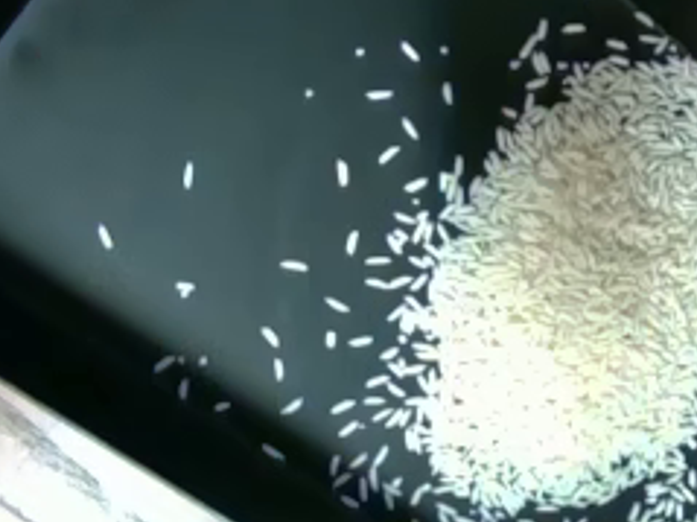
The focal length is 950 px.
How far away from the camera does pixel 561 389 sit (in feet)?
0.905

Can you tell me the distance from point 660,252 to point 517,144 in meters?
0.053

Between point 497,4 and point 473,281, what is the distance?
7.8 cm

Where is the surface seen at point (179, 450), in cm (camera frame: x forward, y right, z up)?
(26.6, -4.4, -5.1)

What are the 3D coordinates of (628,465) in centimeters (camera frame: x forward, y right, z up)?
(27.7, 8.5, -6.2)

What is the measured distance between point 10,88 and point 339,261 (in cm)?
9.4

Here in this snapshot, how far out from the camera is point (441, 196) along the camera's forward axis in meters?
0.274

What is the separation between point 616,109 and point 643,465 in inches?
4.25

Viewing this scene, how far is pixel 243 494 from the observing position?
267 millimetres

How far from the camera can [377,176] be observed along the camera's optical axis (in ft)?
0.900

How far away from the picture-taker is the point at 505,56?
272mm

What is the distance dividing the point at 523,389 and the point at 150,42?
0.139m

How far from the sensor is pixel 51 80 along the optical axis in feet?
0.903

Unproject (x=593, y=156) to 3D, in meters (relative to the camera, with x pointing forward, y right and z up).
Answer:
(0.273, 0.072, 0.031)

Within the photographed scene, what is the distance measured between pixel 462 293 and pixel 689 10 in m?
0.103

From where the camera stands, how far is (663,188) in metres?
0.273

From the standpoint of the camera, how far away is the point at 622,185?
0.896 feet

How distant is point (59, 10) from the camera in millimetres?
275
